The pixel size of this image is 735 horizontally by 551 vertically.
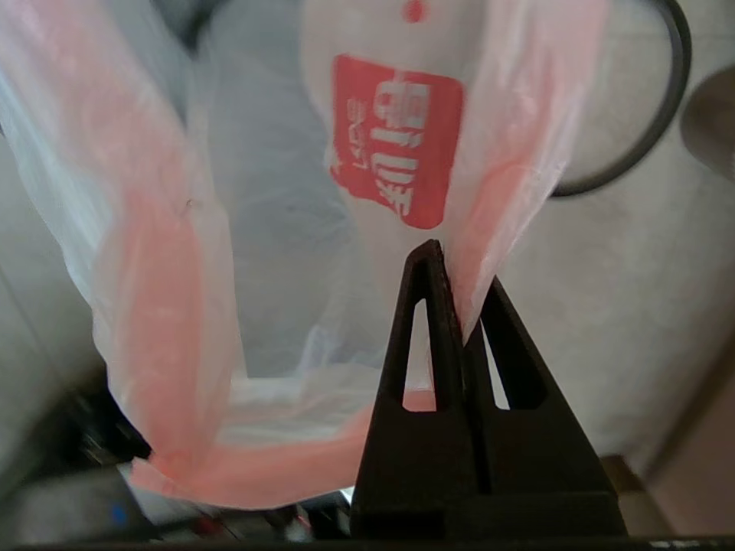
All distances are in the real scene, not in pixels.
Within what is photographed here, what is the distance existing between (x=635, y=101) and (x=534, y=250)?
9.16 inches

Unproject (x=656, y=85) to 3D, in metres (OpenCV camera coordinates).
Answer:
(0.351, -0.232, 0.566)

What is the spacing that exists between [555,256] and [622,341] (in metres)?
0.30

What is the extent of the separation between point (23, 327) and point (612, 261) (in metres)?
0.81

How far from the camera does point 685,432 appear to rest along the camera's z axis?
42.07 inches

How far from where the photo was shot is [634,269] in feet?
2.50

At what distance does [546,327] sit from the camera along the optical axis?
2.648 ft

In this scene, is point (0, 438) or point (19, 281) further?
point (0, 438)

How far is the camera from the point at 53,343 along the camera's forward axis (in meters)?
0.63

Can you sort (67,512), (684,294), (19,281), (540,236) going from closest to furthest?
(67,512) → (19,281) → (540,236) → (684,294)

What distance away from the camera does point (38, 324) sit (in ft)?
2.01

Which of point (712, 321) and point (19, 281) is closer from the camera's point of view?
point (19, 281)

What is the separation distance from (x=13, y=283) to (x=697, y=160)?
872 mm

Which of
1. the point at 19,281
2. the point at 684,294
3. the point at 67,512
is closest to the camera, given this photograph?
the point at 67,512

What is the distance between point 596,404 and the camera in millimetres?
986

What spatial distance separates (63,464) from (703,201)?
87.2 centimetres

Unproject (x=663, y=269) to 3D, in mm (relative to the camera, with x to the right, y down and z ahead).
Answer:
(494, -10, 778)

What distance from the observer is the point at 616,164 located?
0.63 metres

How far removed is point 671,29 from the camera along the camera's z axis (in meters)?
0.52

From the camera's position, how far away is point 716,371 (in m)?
0.98

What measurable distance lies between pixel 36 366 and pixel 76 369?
44mm

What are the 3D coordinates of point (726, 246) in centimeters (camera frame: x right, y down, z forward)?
(60.8, -4.9, 77.8)

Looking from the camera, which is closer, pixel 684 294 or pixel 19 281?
pixel 19 281
